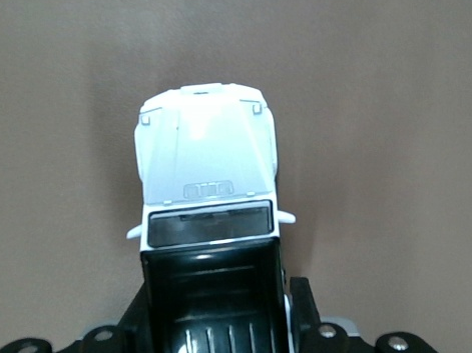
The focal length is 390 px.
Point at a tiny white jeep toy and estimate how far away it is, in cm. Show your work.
Position in the image: (208, 170)
Edge pixels: (128, 234), (279, 234)
Apparent size = 279 − 128 = 151 px
Real size ≈ 5.5 cm
Distance from the camera = focal length × real size ÷ apparent size = 390 × 5.5 ÷ 151 = 14.2 cm
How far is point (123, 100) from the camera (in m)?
0.16
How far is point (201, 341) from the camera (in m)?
0.13
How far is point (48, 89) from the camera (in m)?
0.16
